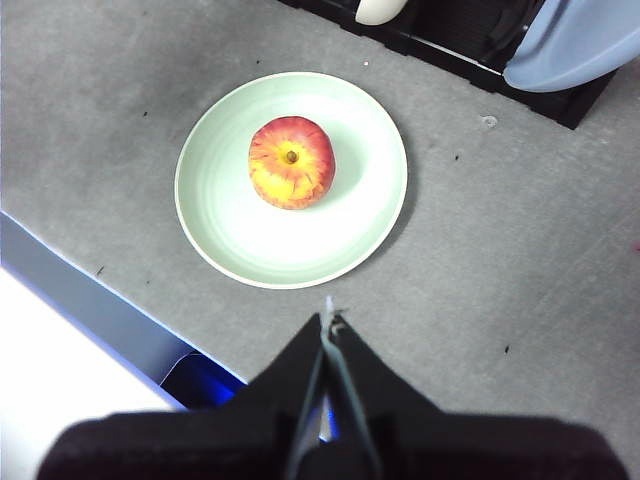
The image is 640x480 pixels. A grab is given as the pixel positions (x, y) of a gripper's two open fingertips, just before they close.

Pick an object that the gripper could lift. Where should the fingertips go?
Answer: [[243, 189], [344, 149]]

